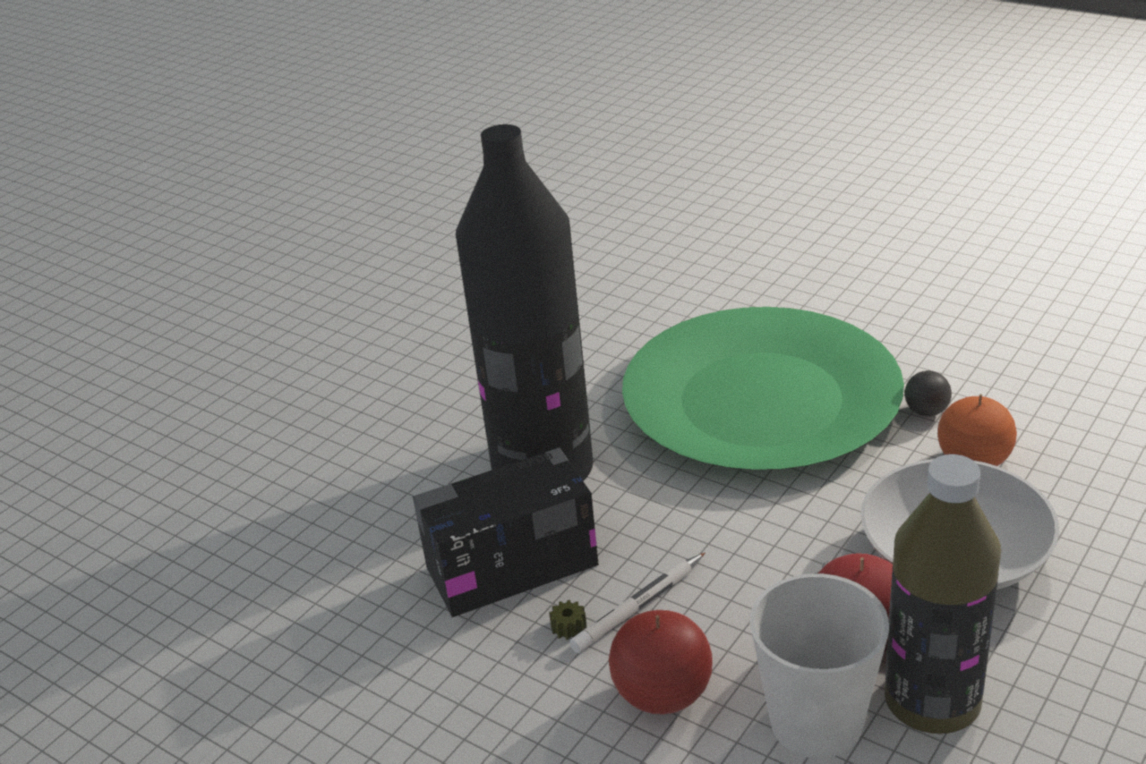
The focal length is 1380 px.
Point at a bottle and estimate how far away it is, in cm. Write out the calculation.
Location: (523, 309)
Edges: (466, 310), (577, 299)
Size in the image = √((577 − 466)² + (310 − 299)²) = 112 px
Physical size ≈ 8.6 cm
Distance from the camera = focal length × physical size ÷ size in the image = 1380 × 8.6 ÷ 112 = 106.0 cm
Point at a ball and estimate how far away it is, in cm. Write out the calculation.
Location: (927, 393)
Edges: (904, 393), (951, 393)
Size in the image = 951 − 904 = 47 px
Physical size ≈ 3.8 cm
Distance from the camera = focal length × physical size ÷ size in the image = 1380 × 3.8 ÷ 47 = 111.6 cm
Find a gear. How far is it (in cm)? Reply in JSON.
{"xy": [568, 619], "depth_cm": 101.1}
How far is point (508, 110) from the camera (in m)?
1.796
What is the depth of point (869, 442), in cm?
117.3
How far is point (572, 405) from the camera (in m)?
1.114
